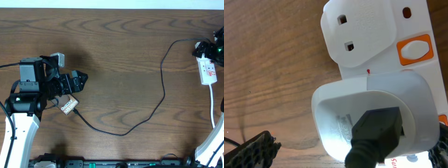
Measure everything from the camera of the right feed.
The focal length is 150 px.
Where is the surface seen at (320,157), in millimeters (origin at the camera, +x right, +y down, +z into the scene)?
(-17, 82, 169)

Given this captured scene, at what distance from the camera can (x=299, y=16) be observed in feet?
0.47

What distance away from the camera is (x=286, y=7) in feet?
0.48

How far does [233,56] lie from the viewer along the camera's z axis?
0.19 m

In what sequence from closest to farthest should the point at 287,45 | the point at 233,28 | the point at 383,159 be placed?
the point at 383,159
the point at 287,45
the point at 233,28

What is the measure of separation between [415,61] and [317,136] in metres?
0.12

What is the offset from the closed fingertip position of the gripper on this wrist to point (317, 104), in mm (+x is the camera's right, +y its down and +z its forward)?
(-15, -22, -5)

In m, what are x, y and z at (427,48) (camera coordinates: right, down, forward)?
(0.057, -0.022, 0.091)

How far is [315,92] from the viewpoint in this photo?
94mm

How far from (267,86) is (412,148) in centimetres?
15.9

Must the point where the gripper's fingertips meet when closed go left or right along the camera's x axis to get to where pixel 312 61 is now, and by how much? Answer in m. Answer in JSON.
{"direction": "left", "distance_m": 0.027}

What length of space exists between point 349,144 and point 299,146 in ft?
0.36

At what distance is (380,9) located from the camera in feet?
0.30

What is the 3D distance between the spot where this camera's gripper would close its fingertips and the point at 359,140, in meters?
0.05

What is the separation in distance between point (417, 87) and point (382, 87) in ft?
0.06

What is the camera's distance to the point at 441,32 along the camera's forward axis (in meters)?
0.10

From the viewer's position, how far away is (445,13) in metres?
0.10

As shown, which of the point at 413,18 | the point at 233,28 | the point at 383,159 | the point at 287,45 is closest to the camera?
the point at 383,159

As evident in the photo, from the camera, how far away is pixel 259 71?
6.96 inches

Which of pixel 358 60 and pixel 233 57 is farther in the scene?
pixel 233 57

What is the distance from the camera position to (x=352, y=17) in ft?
0.32

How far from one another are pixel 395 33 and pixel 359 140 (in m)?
0.07

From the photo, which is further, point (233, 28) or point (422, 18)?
point (233, 28)

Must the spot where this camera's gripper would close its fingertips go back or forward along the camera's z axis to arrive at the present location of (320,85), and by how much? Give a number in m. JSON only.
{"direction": "forward", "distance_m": 0.057}

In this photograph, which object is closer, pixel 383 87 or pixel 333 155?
pixel 383 87

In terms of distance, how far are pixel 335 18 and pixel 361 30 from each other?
0.02m

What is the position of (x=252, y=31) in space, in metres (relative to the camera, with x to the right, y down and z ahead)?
(-0.091, -0.058, 0.169)
